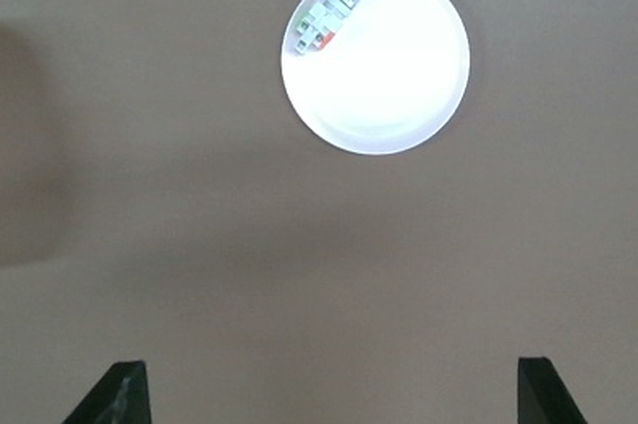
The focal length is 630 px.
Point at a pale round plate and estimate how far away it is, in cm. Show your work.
Pixel: (382, 88)
Endpoints: (282, 59), (468, 59)
Span in the image = 468 - 282 = 186 px
Physical span ≈ 18.3 cm
Depth = focal length · physical span / span in the image = 630 · 18.3 / 186 = 62.0 cm
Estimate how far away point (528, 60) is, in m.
0.62
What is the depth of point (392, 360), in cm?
67.5
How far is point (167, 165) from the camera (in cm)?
65.0
